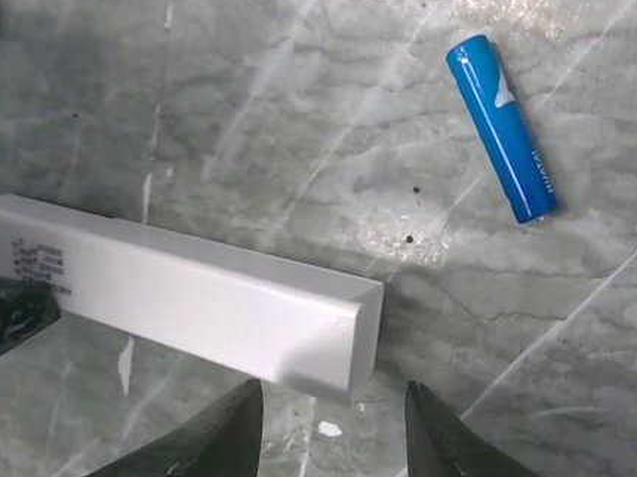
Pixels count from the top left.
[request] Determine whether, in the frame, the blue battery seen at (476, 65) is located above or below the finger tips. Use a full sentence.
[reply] The blue battery seen at (476, 65) appears above the finger tips in the frame.
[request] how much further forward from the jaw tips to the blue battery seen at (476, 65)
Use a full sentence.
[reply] The gripper's remaining advance to be level with the blue battery is 0.045 metres.
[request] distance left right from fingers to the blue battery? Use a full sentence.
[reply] The arm's lateral step to align the jaws with the blue battery is 0.032 metres right.
